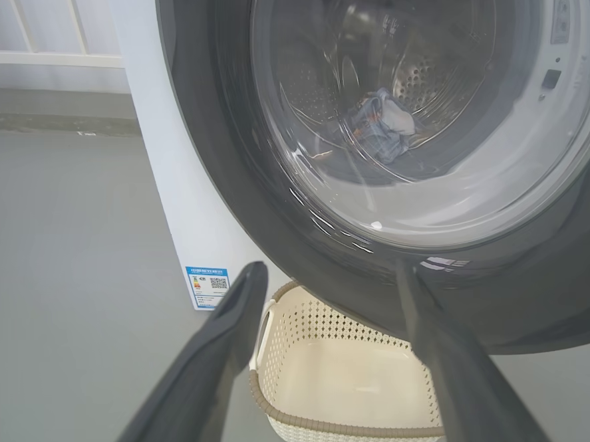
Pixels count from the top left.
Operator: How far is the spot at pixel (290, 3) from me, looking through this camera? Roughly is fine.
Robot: Roughly 31 centimeters.
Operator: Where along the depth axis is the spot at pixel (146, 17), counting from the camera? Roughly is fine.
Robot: Estimated at 33 centimeters.
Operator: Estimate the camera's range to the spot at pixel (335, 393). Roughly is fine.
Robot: Maybe 51 centimeters.
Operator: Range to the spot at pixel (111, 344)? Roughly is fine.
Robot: The camera is 58 centimeters from the spot at pixel (111, 344).
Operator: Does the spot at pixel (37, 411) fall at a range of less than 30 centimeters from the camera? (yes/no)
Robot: no
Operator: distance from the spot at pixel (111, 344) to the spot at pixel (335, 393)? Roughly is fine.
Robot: That's roughly 38 centimeters.
